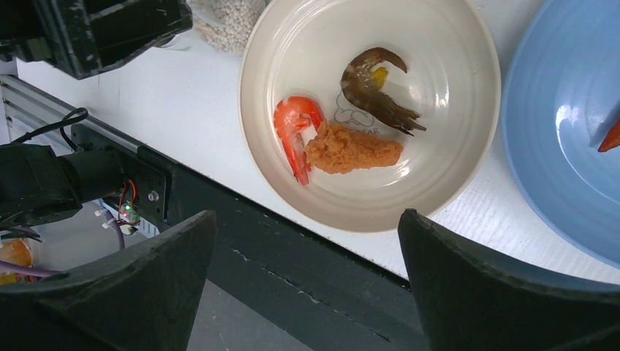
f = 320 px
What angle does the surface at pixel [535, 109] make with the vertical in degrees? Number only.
61
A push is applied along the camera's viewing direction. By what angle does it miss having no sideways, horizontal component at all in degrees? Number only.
32
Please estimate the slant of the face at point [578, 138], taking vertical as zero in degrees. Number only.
86
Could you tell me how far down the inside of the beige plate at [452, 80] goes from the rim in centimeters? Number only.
2.1
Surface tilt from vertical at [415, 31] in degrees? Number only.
88
